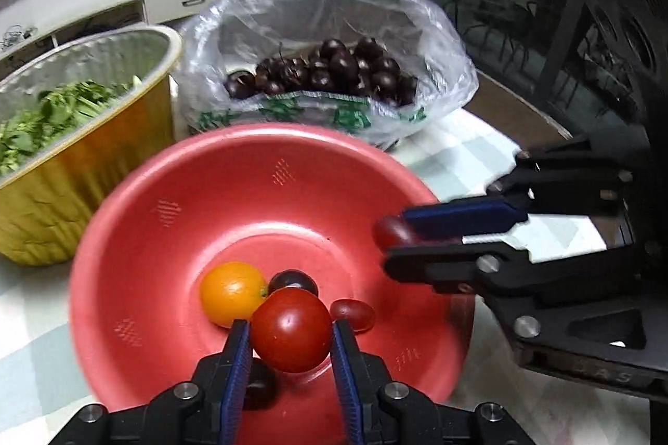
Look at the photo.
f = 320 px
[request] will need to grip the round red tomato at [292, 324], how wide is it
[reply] 3.1 centimeters
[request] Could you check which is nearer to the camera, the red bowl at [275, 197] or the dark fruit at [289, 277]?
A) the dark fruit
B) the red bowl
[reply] A
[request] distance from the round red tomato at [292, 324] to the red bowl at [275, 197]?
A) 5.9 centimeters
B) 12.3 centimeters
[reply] B
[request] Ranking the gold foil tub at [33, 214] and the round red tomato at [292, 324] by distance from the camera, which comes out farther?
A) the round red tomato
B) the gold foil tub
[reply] B
